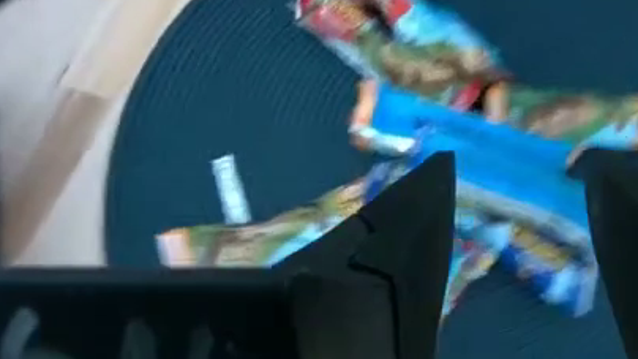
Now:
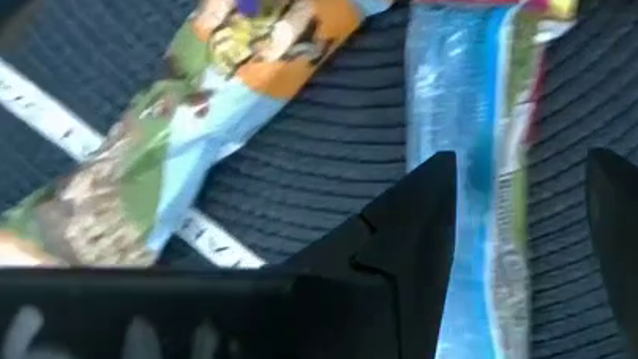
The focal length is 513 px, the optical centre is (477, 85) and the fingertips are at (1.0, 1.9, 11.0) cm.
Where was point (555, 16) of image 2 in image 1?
[480, 268]
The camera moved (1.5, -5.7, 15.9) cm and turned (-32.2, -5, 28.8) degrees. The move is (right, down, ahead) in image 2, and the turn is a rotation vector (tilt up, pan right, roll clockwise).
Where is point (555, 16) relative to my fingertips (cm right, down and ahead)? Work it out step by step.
In image 1: (480, 268)
Lens distortion: small
Without the rotation = (480, 268) rotated by (32.2, 5, -28.8) degrees = (538, -52)
Disparity in y = -52 - 16 = -68 px
Pixels from centre = -52 - 85 = -137 px
Depth = (focal length · move down - pixels from centre · move ahead) / disparity = (513 · (-5.7) - (-137) · 15.9) / (-68) = (-2924.1 - (-2178.3)) / (-68) = -745.8 / (-68) = 11.0 cm
Right of the camera = (x - centre x) · depth / focal length = (555 - 477) · 11.0 / 513 = 1.7 cm
Down from the camera = (y - centre y) · depth / focal length = (16 - 85) · 11.0 / 513 = -1.5 cm
From the fingertips = (right, down, depth) - fingertips = (1.7, -1.5, 11.0) - (1.0, 1.9, 11.0) = (0.7, -3.4, 0.0) cm
Between the fingers? no
